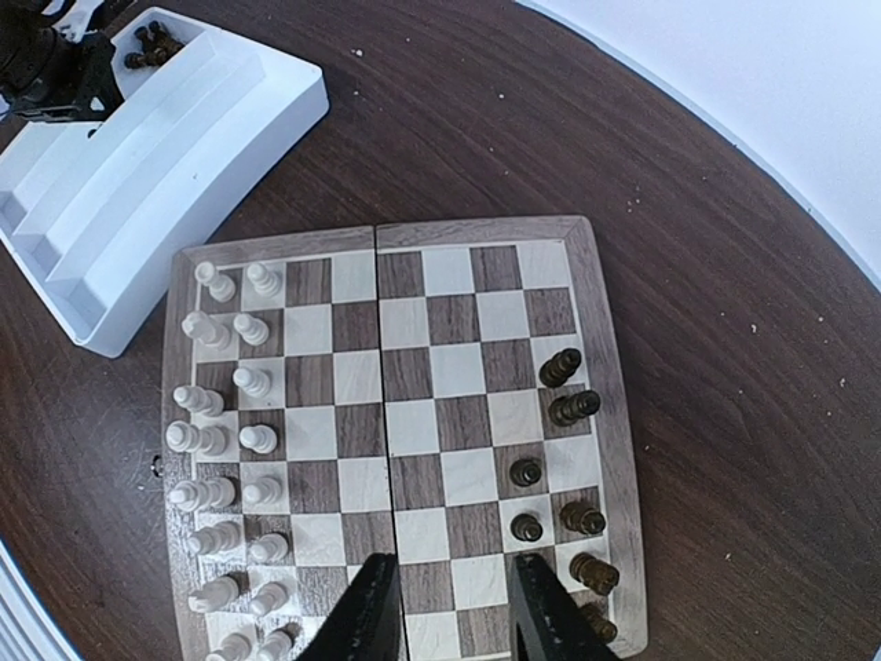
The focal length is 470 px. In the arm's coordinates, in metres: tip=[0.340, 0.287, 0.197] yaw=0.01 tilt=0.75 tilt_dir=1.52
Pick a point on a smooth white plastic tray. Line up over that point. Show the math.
Smooth white plastic tray: at (99, 210)
Going straight down, the gripper lands at: (440, 521)
Error right in the picture ≈ -0.259 m
Error up in the picture ≈ 0.202 m
Picture right, in the arm's axes = (cos(yaw), sin(yaw)) = (cos(0.01), sin(0.01)) = (1.000, 0.010)
Picture up, in the arm's axes = (-sin(yaw), cos(yaw)) = (-0.010, 1.000)
Move = error right · picture right + error up · picture up = -0.259 · (1.000, 0.010) + 0.202 · (-0.010, 1.000) = (-0.261, 0.199) m
Goal = tip + move = (0.340, 0.287) + (-0.261, 0.199) = (0.079, 0.486) m
Distance to move = √((-0.261)² + 0.199²) = 0.328 m
Lined up before moving (within 0.02 m)? 0.328 ≥ 0.02, so no
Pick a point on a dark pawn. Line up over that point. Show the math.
Dark pawn: at (560, 368)
Going straight down, the gripper lands at: (440, 521)
Error right in the picture ≈ 0.063 m
Error up in the picture ≈ 0.078 m
Picture right, in the arm's axes = (cos(yaw), sin(yaw)) = (cos(0.01), sin(0.01)) = (1.000, 0.010)
Picture up, in the arm's axes = (-sin(yaw), cos(yaw)) = (-0.010, 1.000)
Move = error right · picture right + error up · picture up = 0.063 · (1.000, 0.010) + 0.078 · (-0.010, 1.000) = (0.062, 0.079) m
Goal = tip + move = (0.340, 0.287) + (0.062, 0.079) = (0.402, 0.366) m
Distance to move = √(0.062² + 0.079²) = 0.100 m
Lined up before moving (within 0.02 m)? 0.100 ≥ 0.02, so no
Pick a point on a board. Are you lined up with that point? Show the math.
Board: at (415, 333)
Going straight down, the gripper lands at: (440, 521)
Error right in the picture ≈ -0.014 m
Error up in the picture ≈ 0.107 m
Picture right, in the arm's axes = (cos(yaw), sin(yaw)) = (cos(0.01), sin(0.01)) = (1.000, 0.010)
Picture up, in the arm's axes = (-sin(yaw), cos(yaw)) = (-0.010, 1.000)
Move = error right · picture right + error up · picture up = -0.014 · (1.000, 0.010) + 0.107 · (-0.010, 1.000) = (-0.015, 0.107) m
Goal = tip + move = (0.340, 0.287) + (-0.015, 0.107) = (0.325, 0.394) m
Distance to move = √((-0.015)² + 0.107²) = 0.108 m
Lined up (within 0.02 m)? 0.108 ≥ 0.02, so no
